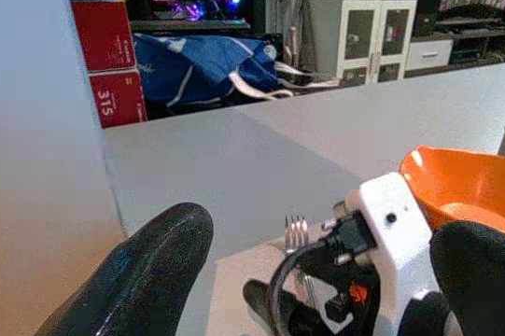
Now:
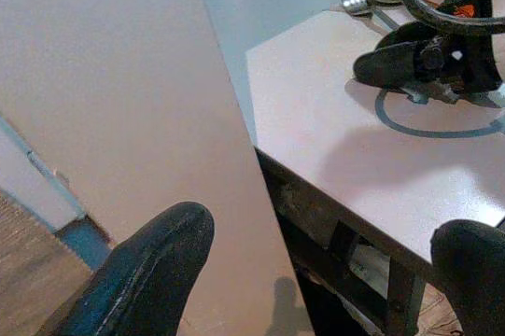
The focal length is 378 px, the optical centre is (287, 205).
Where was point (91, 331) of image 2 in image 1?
on the gripper
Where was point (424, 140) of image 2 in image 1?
out of view
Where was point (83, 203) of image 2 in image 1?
out of view
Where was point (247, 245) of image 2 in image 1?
out of view
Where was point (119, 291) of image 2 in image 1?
on the gripper
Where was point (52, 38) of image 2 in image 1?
out of view
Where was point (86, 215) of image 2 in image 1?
out of view
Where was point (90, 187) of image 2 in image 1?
out of view
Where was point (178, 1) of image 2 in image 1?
out of view
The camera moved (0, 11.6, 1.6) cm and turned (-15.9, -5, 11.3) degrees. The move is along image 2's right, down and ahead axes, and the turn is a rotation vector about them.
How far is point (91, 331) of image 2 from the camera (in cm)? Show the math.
In image 1: it moves with the camera, so can't triangulate
Estimated depth ≈ 5.8 cm
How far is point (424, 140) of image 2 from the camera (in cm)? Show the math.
In image 1: out of view, so can't triangulate
Estimated depth ≈ 22.6 cm
